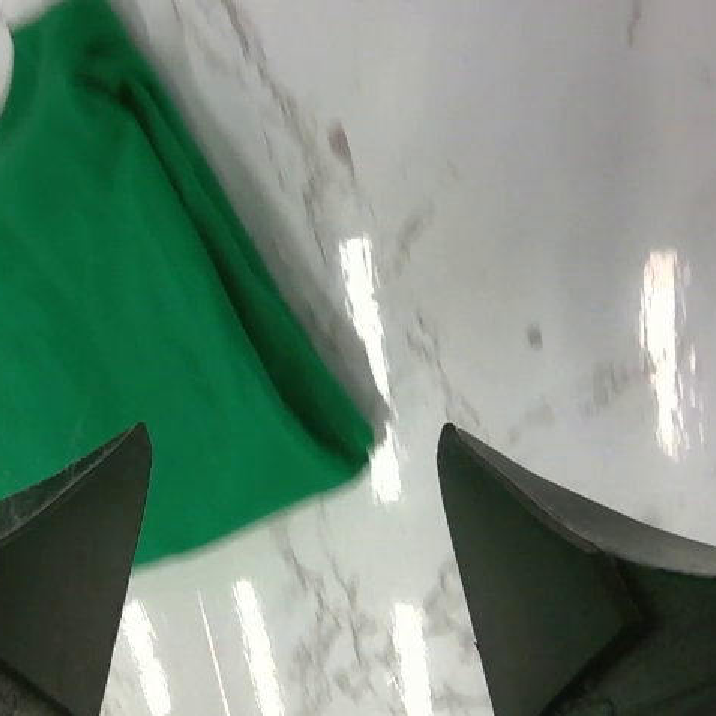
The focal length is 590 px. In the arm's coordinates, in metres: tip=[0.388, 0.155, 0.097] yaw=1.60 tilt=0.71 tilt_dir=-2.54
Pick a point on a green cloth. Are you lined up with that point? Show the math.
Green cloth: pixel (87, 293)
Spot straight below the gripper: (389, 357)
Error right in the image: about -0.118 m
Error up in the image: about 0.021 m
Image right, in the arm's axes = (cos(yaw), sin(yaw)) = (cos(1.60), sin(1.60)) = (-0.029, 1.000)
Image up, in the arm's axes = (-sin(yaw), cos(yaw)) = (-1.000, -0.029)
Move = error right * image right + error up * image up = -0.118 * (-0.029, 1.000) + 0.021 * (-1.000, -0.029) = (-0.018, -0.119) m
Target = tip + move = (0.388, 0.155) + (-0.018, -0.119) = (0.370, 0.036) m
Length of the move = sqrt((-0.018)^2 + (-0.119)^2) = 0.120 m
Lined up (within 0.02 m)? 0.120 >= 0.02, so no
